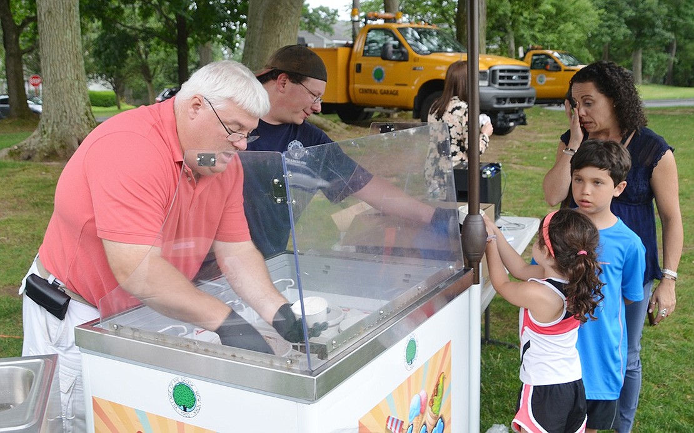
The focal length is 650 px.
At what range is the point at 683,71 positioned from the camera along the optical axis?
1884 inches

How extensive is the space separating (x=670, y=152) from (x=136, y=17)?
31.4 m

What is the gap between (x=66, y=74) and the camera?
30.1 ft

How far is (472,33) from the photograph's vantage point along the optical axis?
6.67 feet

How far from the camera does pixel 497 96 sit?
36.9 ft

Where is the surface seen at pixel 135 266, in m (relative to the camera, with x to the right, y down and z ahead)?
(-0.50, 0.12, 1.55)

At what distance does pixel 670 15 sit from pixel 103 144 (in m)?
47.2

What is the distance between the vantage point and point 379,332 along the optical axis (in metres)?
1.56

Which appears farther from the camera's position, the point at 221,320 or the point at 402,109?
the point at 402,109

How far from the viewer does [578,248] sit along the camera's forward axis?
201 cm

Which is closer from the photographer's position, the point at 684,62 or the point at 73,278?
the point at 73,278

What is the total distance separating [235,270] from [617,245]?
51.7 inches

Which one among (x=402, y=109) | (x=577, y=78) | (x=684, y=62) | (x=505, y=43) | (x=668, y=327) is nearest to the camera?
(x=577, y=78)

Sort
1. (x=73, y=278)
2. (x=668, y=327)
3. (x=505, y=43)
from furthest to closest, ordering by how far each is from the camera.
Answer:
(x=505, y=43) > (x=668, y=327) > (x=73, y=278)

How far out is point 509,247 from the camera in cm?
235

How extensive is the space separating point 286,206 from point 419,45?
11081mm

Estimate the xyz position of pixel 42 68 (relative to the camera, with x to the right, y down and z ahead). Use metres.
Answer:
(-4.29, -2.09, 9.21)

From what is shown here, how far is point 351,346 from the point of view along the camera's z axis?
1468 millimetres

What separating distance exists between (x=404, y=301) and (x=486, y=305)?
1.26 metres

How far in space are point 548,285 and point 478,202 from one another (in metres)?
0.34

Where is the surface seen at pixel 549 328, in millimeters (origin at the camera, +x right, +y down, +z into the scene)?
(654, 360, 2104)

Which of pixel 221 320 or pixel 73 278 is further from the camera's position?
pixel 73 278

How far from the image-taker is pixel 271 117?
2787mm
